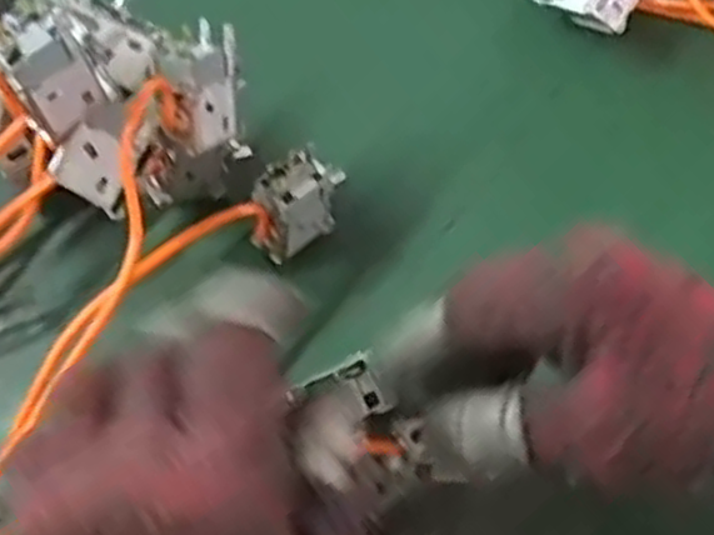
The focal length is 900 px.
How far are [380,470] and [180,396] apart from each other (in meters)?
0.14

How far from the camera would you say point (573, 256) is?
310mm

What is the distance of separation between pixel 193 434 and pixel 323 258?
229 mm

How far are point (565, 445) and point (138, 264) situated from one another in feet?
0.65

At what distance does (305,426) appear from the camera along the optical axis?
277 millimetres

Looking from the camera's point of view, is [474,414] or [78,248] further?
[78,248]

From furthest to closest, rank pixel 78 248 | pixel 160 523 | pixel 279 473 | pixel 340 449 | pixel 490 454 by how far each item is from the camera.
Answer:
pixel 78 248
pixel 490 454
pixel 340 449
pixel 279 473
pixel 160 523

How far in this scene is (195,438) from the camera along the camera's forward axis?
0.811ft

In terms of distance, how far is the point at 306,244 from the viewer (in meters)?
0.46

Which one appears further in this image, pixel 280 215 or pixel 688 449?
pixel 280 215

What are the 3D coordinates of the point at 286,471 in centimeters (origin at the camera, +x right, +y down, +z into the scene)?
(-2.0, 5.8, 25.7)

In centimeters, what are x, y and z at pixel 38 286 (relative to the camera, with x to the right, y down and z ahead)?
(-16.9, 1.0, 47.4)

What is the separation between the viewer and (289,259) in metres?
0.46

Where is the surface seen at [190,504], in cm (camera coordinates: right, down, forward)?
(-4.3, 6.1, 23.0)

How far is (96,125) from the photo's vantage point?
15.91 inches

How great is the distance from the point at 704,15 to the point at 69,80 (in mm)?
342

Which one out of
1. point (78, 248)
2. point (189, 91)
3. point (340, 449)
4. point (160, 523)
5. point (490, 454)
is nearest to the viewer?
point (160, 523)

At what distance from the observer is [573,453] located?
1.011 feet

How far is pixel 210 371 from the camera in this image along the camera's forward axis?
10.41 inches

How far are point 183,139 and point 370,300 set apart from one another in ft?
0.40

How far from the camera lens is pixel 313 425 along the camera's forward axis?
11.02 inches

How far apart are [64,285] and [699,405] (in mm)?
321
